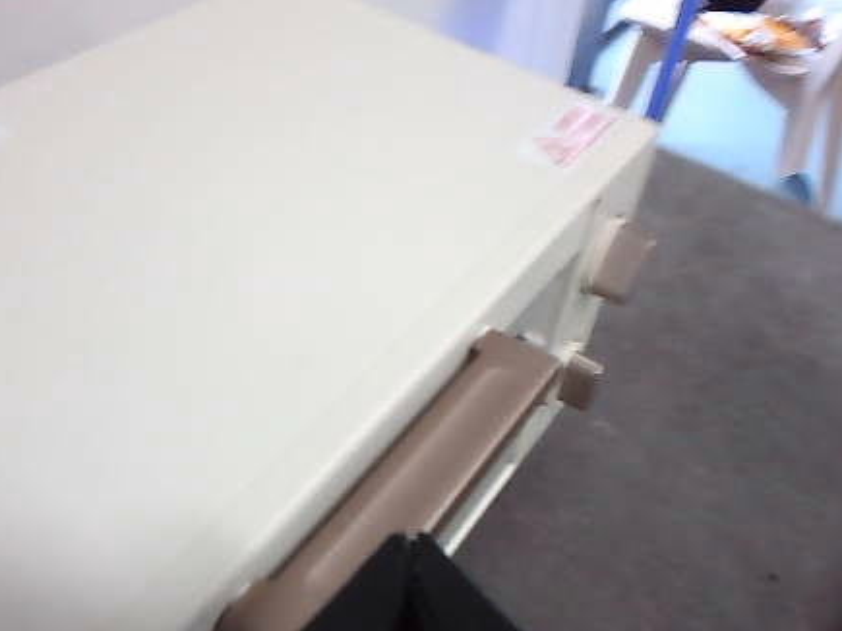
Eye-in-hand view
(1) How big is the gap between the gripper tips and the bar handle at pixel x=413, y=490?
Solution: ~11.3 centimeters.
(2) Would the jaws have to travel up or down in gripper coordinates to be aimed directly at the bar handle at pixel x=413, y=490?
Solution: Down.
